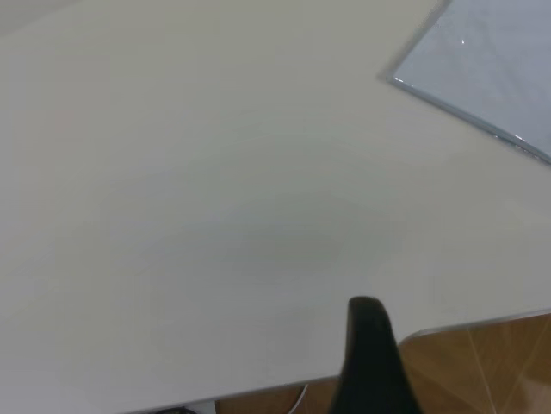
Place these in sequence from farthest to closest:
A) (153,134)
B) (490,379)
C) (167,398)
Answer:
(490,379)
(153,134)
(167,398)

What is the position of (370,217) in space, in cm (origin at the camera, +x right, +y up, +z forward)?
(8.5, -0.4, 50.5)

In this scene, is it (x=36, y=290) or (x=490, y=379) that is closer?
(x=36, y=290)

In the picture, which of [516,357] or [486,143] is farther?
[516,357]

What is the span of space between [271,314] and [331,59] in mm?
295

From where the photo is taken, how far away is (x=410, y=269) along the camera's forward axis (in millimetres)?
479

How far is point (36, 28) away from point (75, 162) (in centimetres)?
20.3

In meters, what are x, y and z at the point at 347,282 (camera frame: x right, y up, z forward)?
(0.060, -0.063, 0.478)

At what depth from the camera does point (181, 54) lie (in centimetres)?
60.3

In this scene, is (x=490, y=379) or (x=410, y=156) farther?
(x=490, y=379)

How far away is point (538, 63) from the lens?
22.37 inches

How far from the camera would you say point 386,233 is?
496 mm

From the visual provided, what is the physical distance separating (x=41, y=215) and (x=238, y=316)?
0.738 feet

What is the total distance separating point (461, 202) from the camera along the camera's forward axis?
507 millimetres

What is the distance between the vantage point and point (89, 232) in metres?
0.515

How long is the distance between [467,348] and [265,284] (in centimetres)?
88.7

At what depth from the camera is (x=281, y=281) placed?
0.482 meters

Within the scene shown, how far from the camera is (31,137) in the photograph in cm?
56.6

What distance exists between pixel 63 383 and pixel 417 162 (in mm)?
383

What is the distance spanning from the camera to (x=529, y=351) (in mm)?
1203

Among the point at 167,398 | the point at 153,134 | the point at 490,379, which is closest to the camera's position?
the point at 167,398

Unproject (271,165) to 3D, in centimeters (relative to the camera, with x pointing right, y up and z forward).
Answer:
(-1.0, 4.9, 53.6)

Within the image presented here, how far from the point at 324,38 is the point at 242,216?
23.8 cm
